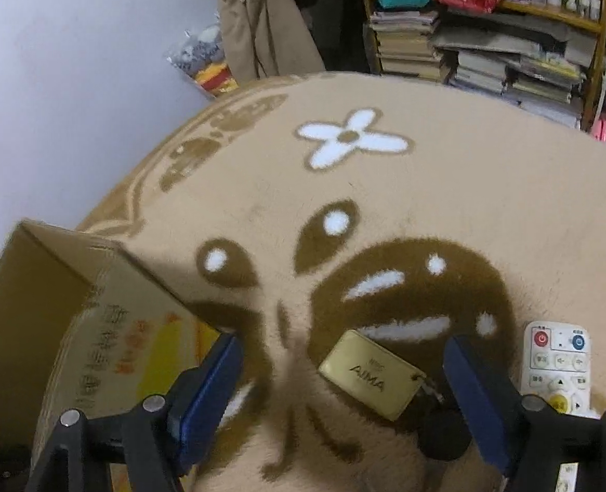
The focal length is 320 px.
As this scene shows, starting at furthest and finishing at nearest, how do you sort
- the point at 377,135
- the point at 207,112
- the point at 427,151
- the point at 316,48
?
the point at 316,48 > the point at 207,112 > the point at 377,135 > the point at 427,151

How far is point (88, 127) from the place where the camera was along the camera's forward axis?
84.8cm

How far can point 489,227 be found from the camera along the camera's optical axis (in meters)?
0.176

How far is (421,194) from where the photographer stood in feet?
0.676

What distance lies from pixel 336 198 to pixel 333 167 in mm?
38

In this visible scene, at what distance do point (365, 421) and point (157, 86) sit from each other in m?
1.181

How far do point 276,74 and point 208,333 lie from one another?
101.5 centimetres

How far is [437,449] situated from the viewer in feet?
0.387

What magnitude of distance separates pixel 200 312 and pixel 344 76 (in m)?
0.334

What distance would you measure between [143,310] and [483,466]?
0.546ft

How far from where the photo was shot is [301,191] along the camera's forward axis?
0.786 feet

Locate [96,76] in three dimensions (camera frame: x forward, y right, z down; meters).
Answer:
(0.782, -0.696, -0.551)

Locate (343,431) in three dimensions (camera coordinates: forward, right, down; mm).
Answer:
(140, 18, 93)

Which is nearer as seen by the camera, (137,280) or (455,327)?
(137,280)

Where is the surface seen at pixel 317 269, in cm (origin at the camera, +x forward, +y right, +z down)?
(19.5, 0.9, 1.5)

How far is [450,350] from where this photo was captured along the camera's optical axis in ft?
0.315

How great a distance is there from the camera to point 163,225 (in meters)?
0.273

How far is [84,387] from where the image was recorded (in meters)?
0.085

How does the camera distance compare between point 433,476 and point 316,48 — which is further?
point 316,48

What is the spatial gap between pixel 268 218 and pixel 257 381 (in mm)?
115

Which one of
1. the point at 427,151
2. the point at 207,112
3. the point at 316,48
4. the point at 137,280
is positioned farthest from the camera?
the point at 316,48

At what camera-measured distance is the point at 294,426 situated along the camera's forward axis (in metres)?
0.149

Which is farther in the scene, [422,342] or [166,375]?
[422,342]
